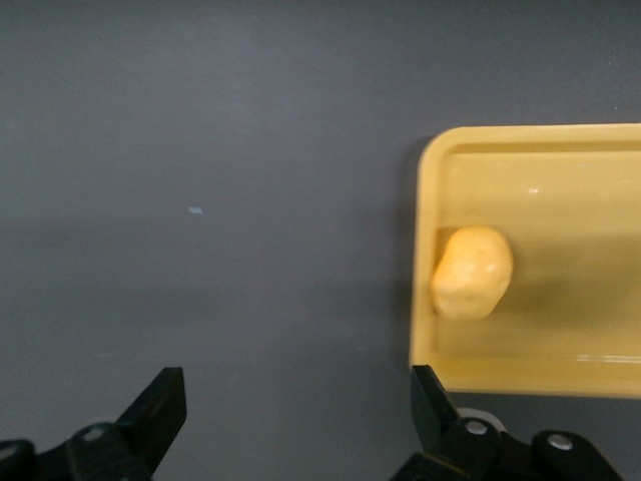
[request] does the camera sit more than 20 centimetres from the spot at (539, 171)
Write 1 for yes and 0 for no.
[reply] 1
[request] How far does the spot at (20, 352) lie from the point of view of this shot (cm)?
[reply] 47.6
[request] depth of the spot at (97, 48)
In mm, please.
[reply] 372
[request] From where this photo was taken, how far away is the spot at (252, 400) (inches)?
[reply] 18.2
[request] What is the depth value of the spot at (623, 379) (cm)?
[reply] 39.2
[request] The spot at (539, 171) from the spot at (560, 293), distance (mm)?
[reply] 126
